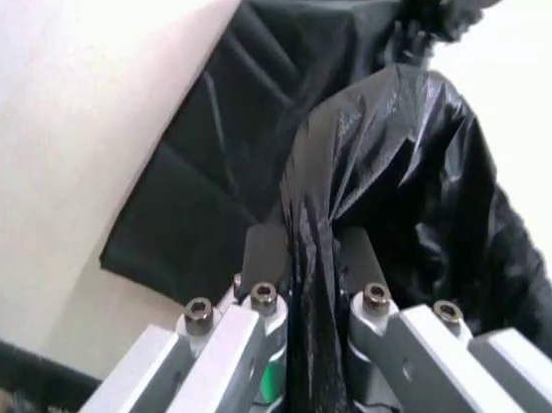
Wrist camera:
<question>Give an estimate of the distance between the surface at (359, 168) and the surface at (302, 233). Round it.</question>
<answer>0.03 meters</answer>
<question>Does the surface at (302, 233) lie farther from the camera than the surface at (63, 109)? Answer yes or no.</question>
<answer>no</answer>
<question>Taking depth into account, what's the distance between the surface at (91, 172) and the surface at (159, 177)? Round it.</question>
<answer>0.07 meters</answer>
<question>What's the distance from my viewpoint to the surface at (41, 88)? Round it.</question>
<answer>0.28 meters</answer>
